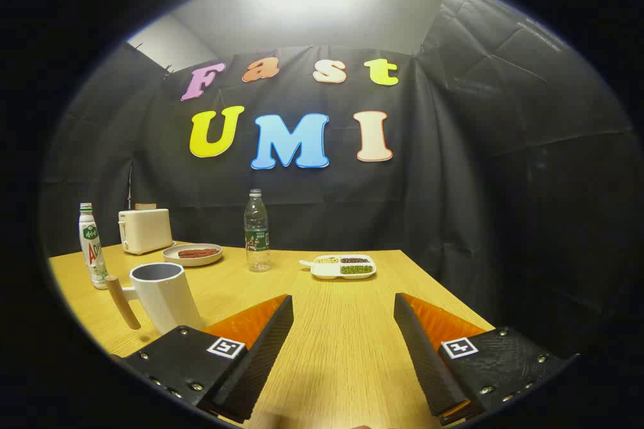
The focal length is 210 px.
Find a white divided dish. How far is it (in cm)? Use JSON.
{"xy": [324, 269], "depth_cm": 47.8}
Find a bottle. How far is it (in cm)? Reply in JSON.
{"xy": [256, 222], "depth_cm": 47.9}
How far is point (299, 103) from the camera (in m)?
0.840
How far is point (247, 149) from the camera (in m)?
0.831
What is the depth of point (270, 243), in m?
0.848
